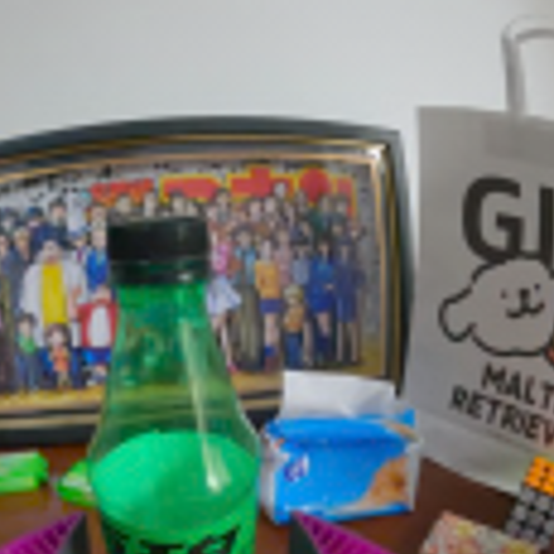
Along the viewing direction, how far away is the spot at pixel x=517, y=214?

32.9 centimetres

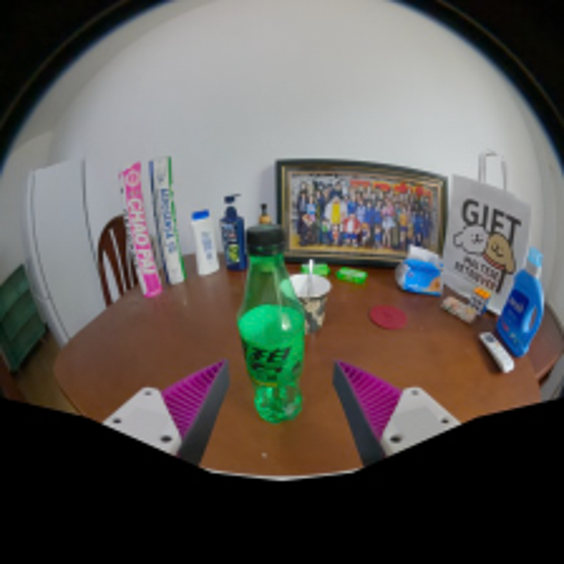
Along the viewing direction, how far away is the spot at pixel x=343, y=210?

67.5 centimetres

